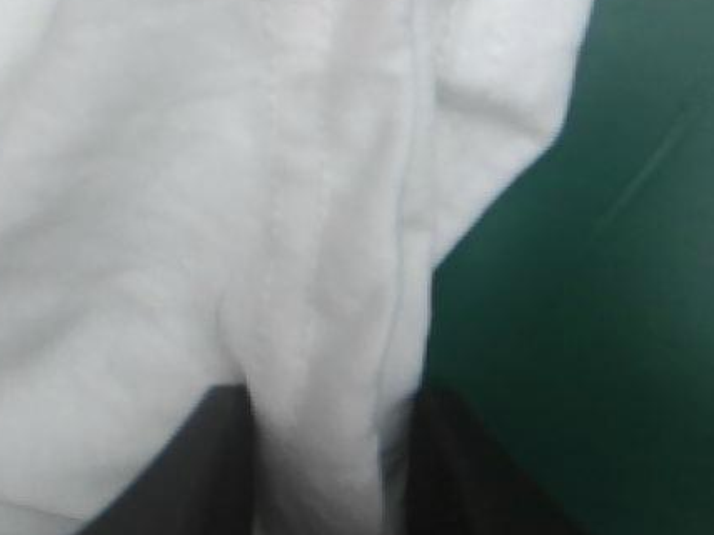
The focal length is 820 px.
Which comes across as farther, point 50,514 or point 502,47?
point 50,514

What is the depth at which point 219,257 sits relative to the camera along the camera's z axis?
4.68 inches

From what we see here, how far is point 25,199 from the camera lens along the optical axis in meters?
0.12

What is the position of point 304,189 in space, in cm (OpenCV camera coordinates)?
(-0.7, -1.1, 11.3)

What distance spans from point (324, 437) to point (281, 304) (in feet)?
0.06

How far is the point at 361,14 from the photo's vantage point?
0.347 ft

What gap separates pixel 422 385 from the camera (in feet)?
0.39

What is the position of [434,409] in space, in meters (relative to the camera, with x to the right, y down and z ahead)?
(0.010, 0.019, 0.111)

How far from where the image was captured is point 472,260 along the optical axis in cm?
11.5

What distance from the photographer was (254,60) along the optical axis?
11.4cm

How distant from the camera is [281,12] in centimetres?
11.1

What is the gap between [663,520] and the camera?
11.5cm

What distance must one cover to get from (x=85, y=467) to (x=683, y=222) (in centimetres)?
9.3

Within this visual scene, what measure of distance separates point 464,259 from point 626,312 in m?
0.02

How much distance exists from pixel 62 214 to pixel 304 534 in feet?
0.20

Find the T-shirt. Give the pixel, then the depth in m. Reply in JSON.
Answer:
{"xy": [124, 202], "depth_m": 0.123}
